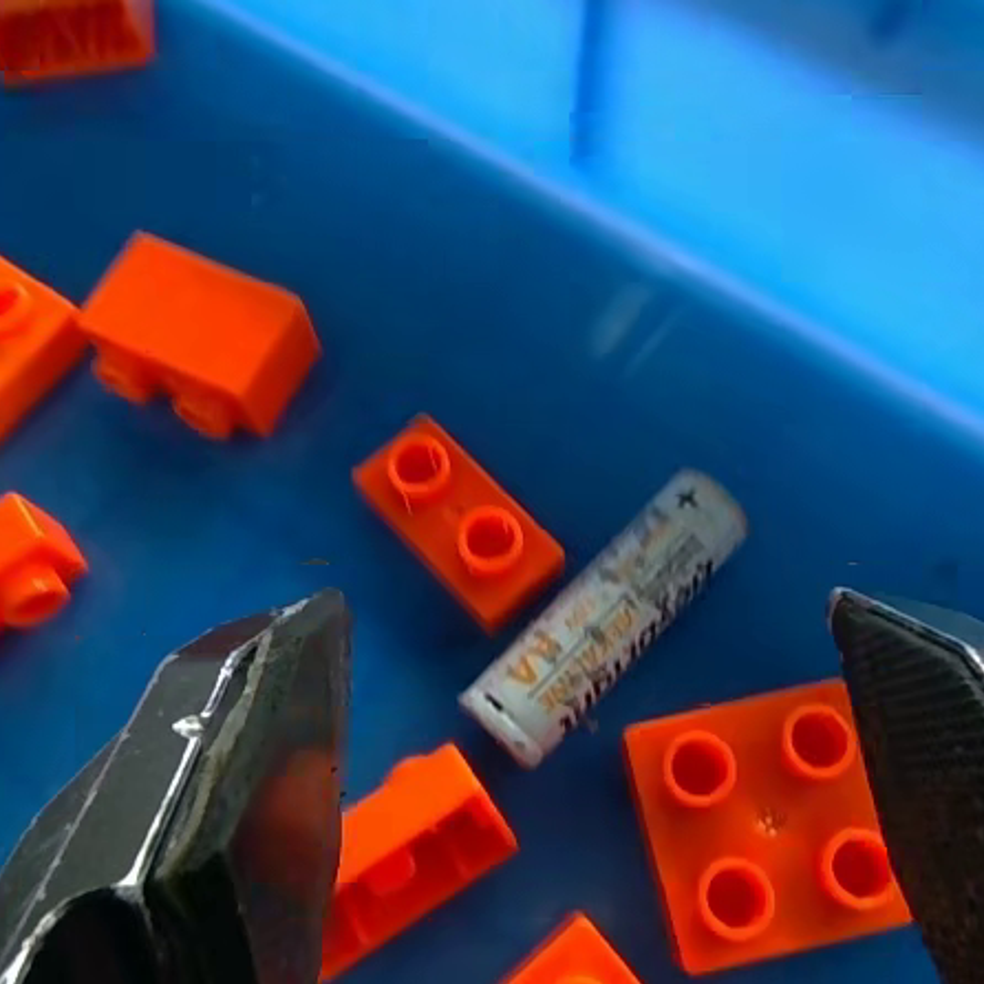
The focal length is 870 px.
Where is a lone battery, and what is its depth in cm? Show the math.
Position in the image: (603, 616)
Opposite edges: (494, 736), (727, 494)
Size in pixels = sqrt((727 - 494)^2 + (736 - 494)^2) = 336 px
True size ≈ 4.9 cm
Distance from the camera = focal length * true size / size in pixels = 870 * 4.9 / 336 = 12.7 cm
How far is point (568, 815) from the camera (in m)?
0.119
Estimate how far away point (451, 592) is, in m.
0.130
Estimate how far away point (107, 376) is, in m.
0.139
